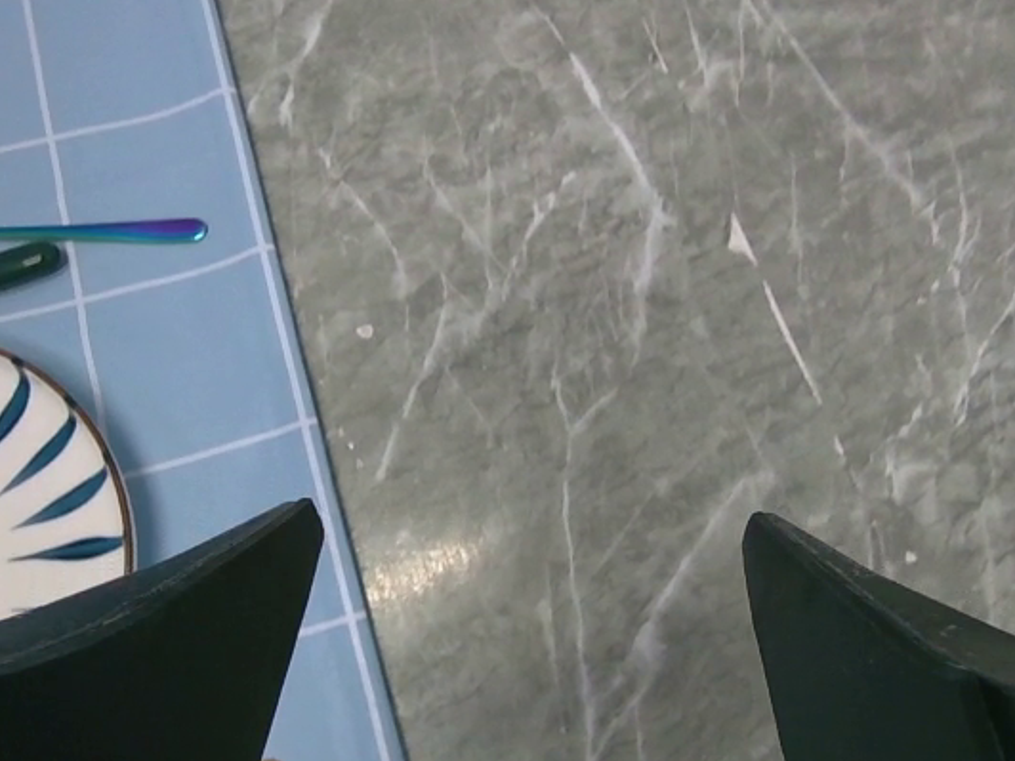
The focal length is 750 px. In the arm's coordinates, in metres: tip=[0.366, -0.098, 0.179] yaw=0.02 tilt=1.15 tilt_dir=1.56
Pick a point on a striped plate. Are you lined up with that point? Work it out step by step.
Striped plate: pixel (41, 527)
Spot straight below the gripper: (519, 585)
Gap right in the image ≈ -0.190 m
Gap up in the image ≈ 0.018 m
Image right, in the arm's axes = (cos(yaw), sin(yaw)) = (cos(0.02), sin(0.02)) = (1.000, 0.020)
Image up, in the arm's axes = (-sin(yaw), cos(yaw)) = (-0.020, 1.000)
Move = gap right × image right + gap up × image up = -0.190 × (1.000, 0.020) + 0.018 × (-0.020, 1.000) = (-0.190, 0.014) m
New position = tip + move = (0.366, -0.098) + (-0.190, 0.014) = (0.176, -0.084) m
Distance to move = √((-0.190)² + 0.014²) = 0.191 m
Lined up (within 0.02 m)? 0.191 ≥ 0.02, so no
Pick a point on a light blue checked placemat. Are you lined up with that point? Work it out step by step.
Light blue checked placemat: pixel (96, 111)
Spot straight below the gripper: (519, 585)
Gap right in the image ≈ -0.202 m
Gap up in the image ≈ 0.210 m
Image right, in the arm's axes = (cos(yaw), sin(yaw)) = (cos(0.02), sin(0.02)) = (1.000, 0.020)
Image up, in the arm's axes = (-sin(yaw), cos(yaw)) = (-0.020, 1.000)
Move = gap right × image right + gap up × image up = -0.202 × (1.000, 0.020) + 0.210 × (-0.020, 1.000) = (-0.206, 0.206) m
New position = tip + move = (0.366, -0.098) + (-0.206, 0.206) = (0.160, 0.108) m
Distance to move = √((-0.206)² + 0.206²) = 0.291 m
Lined up (within 0.02 m)? 0.291 ≥ 0.02, so no
